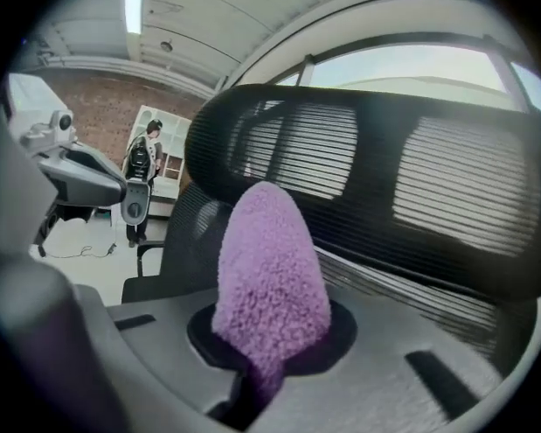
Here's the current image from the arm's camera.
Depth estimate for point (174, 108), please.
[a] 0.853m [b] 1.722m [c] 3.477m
[b]
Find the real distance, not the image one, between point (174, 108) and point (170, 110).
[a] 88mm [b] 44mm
[a]
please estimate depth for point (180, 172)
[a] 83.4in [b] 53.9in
[a]
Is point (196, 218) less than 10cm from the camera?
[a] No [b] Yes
[a]
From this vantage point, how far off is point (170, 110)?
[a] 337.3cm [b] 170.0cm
[b]
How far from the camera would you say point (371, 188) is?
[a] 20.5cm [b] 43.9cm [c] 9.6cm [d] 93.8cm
[c]
